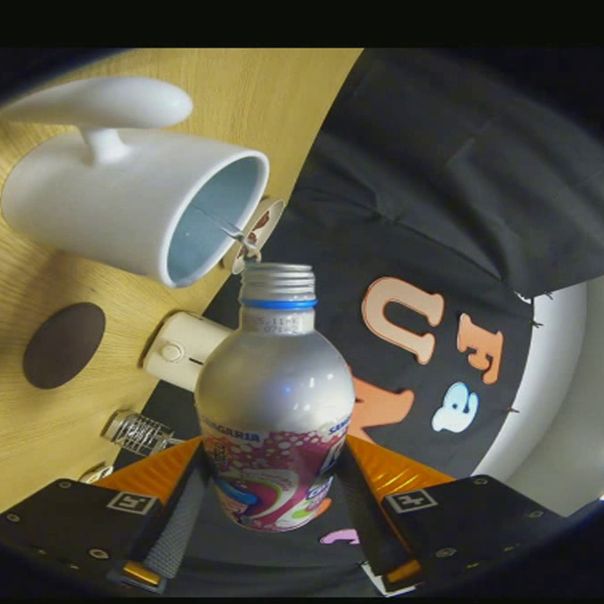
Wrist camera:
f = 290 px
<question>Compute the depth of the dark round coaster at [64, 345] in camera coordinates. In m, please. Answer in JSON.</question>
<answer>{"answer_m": 0.205}</answer>
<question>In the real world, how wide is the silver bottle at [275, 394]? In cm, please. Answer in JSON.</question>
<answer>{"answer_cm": 6.1}</answer>
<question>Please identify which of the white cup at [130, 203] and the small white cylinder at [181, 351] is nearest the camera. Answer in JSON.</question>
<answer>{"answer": "white cup"}</answer>
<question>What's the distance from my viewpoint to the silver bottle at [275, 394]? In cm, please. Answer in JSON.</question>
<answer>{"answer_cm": 9.6}</answer>
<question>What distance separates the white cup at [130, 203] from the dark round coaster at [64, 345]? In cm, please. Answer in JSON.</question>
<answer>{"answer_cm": 19.1}</answer>
